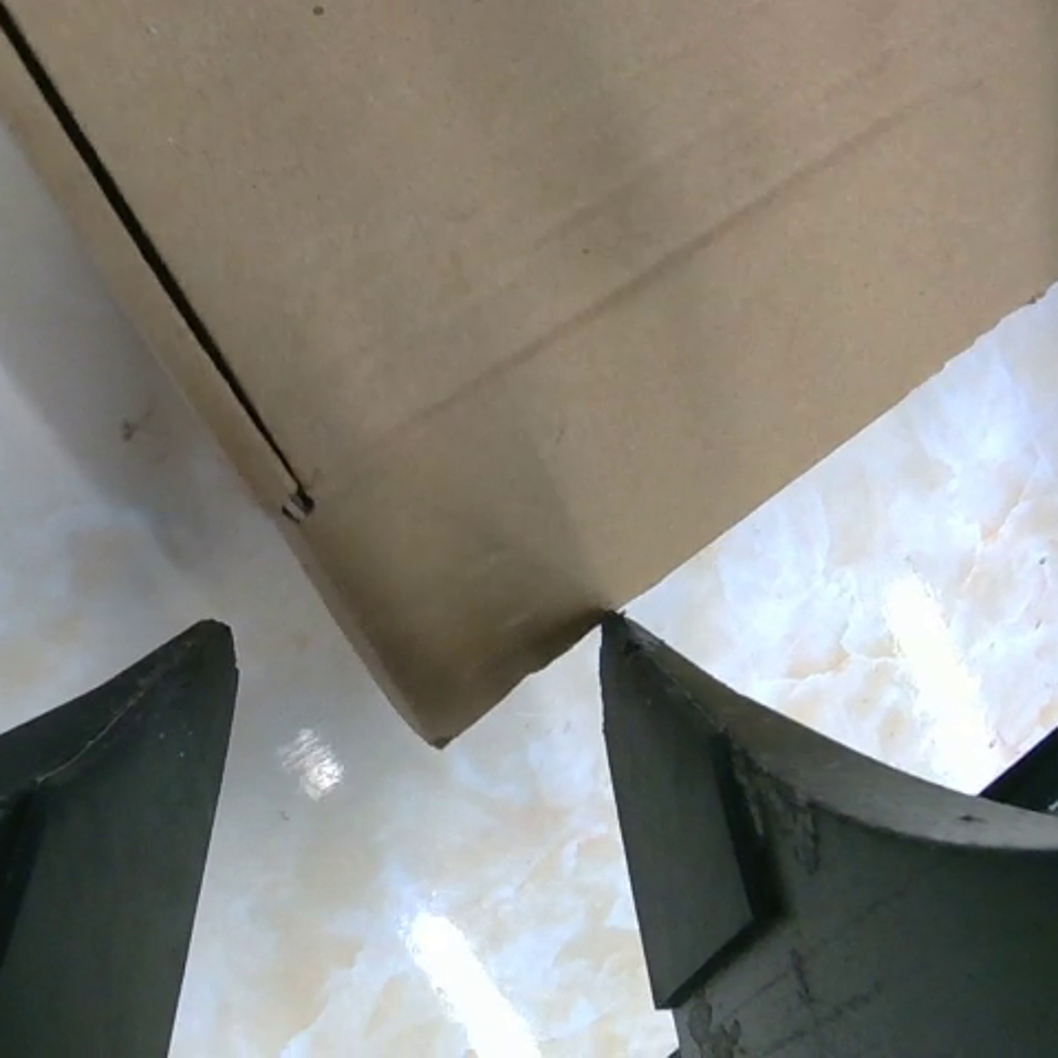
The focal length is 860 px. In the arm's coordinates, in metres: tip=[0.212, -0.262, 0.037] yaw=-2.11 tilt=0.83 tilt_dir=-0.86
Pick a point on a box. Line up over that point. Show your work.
Box: pixel (521, 285)
Spot straight below the gripper: (413, 641)
Error right in the picture ≈ 0.006 m
Error up in the picture ≈ 0.056 m
Picture right, in the arm's axes = (cos(yaw), sin(yaw)) = (cos(-2.11), sin(-2.11)) = (-0.513, -0.858)
Picture up, in the arm's axes = (-sin(yaw), cos(yaw)) = (0.858, -0.513)
Move = error right × picture right + error up × picture up = 0.006 × (-0.513, -0.858) + 0.056 × (0.858, -0.513) = (0.045, -0.034) m
Goal = tip + move = (0.212, -0.262) + (0.045, -0.034) = (0.257, -0.296) m
Length of the move = √(0.045² + (-0.034)²) = 0.056 m
Lined up already (within 0.02 m)? 0.056 ≥ 0.02, so no
